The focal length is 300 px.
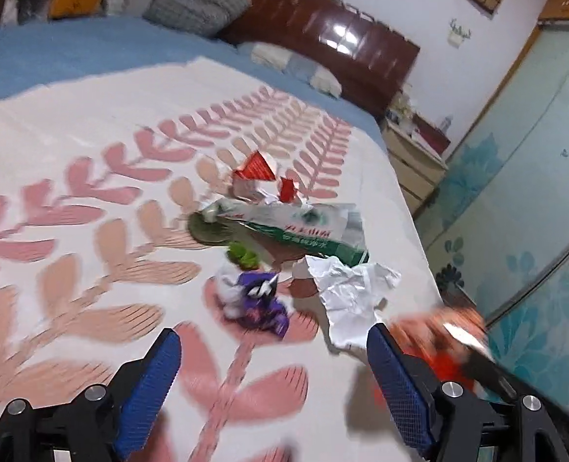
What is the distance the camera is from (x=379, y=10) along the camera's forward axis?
1535 millimetres

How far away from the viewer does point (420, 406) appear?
0.217ft

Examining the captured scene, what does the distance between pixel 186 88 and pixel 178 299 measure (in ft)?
2.080

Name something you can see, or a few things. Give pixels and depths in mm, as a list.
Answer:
- purple wrapper (255, 303): 223 mm

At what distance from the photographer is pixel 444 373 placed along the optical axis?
0.536ft

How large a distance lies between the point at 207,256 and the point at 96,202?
135 mm

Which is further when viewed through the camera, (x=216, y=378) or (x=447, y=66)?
(x=447, y=66)

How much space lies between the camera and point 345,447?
166 millimetres

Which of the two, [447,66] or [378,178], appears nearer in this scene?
[378,178]

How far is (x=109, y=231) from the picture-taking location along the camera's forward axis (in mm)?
246

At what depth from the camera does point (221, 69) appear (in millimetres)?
948

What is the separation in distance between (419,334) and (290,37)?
6.404ft

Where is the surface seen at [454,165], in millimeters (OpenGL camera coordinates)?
(1177, 478, -1831)

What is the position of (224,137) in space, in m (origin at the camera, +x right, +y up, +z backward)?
(-0.109, 0.175, -0.532)

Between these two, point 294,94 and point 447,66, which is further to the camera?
point 447,66

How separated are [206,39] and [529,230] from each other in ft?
6.053

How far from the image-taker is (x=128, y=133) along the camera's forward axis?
0.404m

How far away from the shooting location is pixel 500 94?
1552 millimetres
